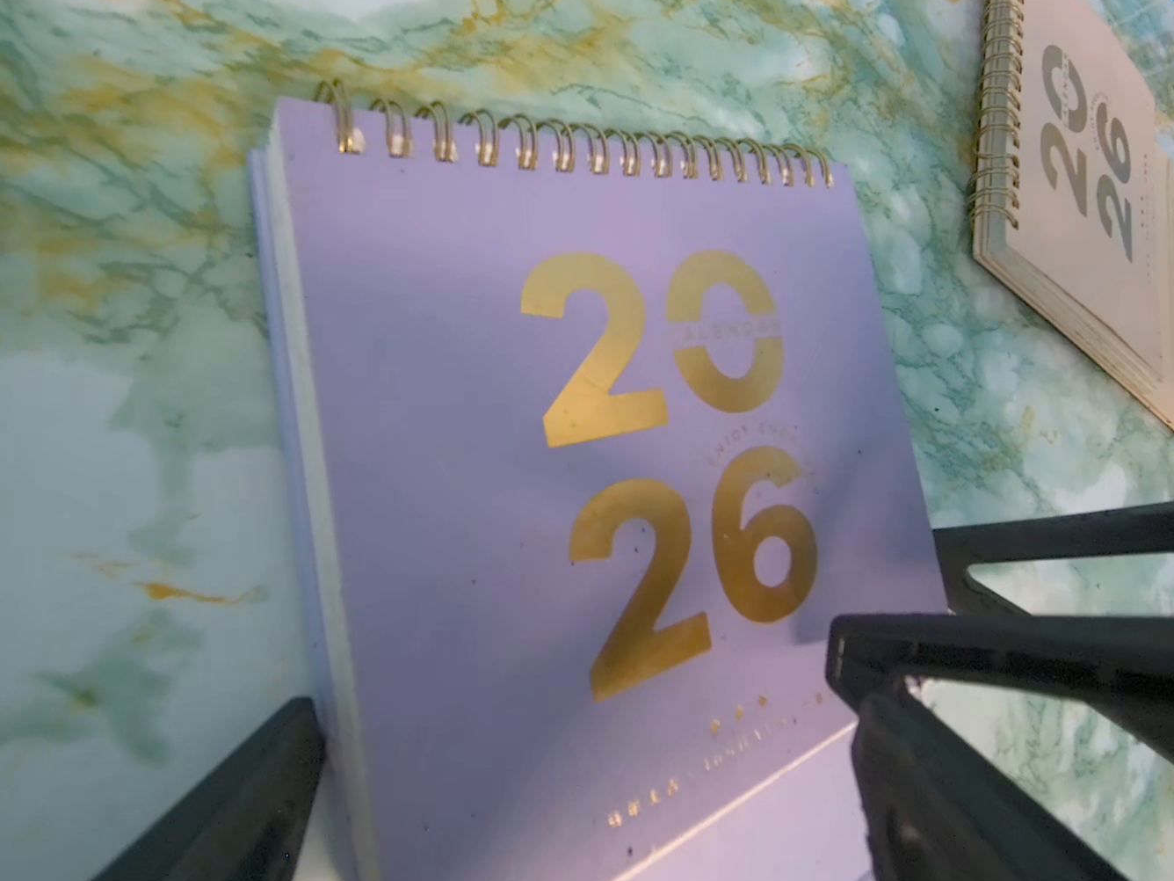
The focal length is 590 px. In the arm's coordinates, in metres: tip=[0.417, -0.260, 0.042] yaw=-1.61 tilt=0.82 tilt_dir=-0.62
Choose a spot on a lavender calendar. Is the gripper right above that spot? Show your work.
Lavender calendar: at (597, 442)
Where the gripper would land: (539, 705)
Gap right in the picture ≈ 0.012 m
Gap up in the picture ≈ 0.045 m
Picture right, in the arm's axes = (cos(yaw), sin(yaw)) = (cos(-1.61), sin(-1.61)) = (-0.039, -0.999)
Picture up, in the arm's axes = (-sin(yaw), cos(yaw)) = (0.999, -0.039)
Move = gap right × picture right + gap up × picture up = 0.012 × (-0.039, -0.999) + 0.045 × (0.999, -0.039) = (0.044, -0.014) m
New position = tip + move = (0.417, -0.260) + (0.044, -0.014) = (0.461, -0.274) m
Distance to move = √(0.044² + (-0.014)²) = 0.046 m
Lined up (within 0.02 m)? 0.046 ≥ 0.02, so no
